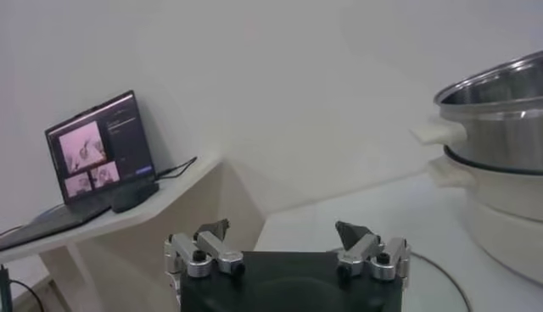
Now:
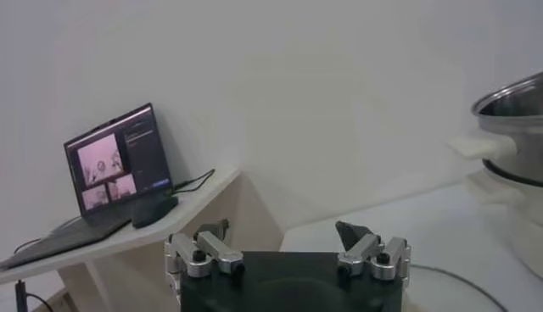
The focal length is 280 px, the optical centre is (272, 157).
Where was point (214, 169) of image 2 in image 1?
[196, 157]
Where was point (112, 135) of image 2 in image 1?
[94, 122]
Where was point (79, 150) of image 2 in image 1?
[60, 137]
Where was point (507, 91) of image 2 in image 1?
[468, 82]
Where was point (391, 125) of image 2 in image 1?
[368, 114]
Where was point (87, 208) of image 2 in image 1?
[70, 195]
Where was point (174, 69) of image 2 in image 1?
[156, 56]
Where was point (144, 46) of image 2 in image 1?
[125, 32]
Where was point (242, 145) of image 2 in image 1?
[224, 133]
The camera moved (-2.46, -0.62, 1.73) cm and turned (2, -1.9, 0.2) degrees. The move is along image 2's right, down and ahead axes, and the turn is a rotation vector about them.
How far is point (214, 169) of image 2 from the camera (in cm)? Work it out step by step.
Match in image 1: (196, 157)
Lens distortion: small
Corrected for the turn = (196, 157) rotated by (-2, 1.9, -0.2) degrees = (206, 167)
Shift in x = 206 - 214 = -8 px, too small to triangulate
Depth by eye ≈ 79.9 cm
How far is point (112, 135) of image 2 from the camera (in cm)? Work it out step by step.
Match in image 1: (94, 122)
Lens distortion: small
Corrected for the turn = (94, 122) rotated by (-2, 1.9, -0.2) degrees = (107, 133)
Shift in x = 107 - 112 = -5 px, too small to triangulate
Depth by eye ≈ 82.1 cm
